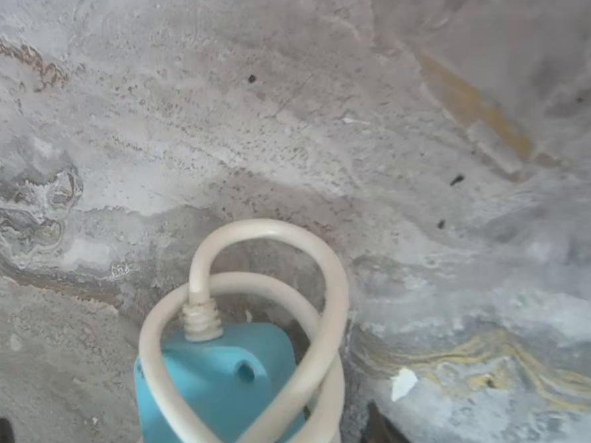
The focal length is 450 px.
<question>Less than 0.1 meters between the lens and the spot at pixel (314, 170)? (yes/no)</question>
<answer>No.</answer>
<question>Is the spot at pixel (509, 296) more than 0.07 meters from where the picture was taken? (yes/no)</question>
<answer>Yes.</answer>
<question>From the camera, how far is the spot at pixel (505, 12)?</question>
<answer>0.163 meters.</answer>
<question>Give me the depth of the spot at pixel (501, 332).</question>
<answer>0.172 meters.</answer>
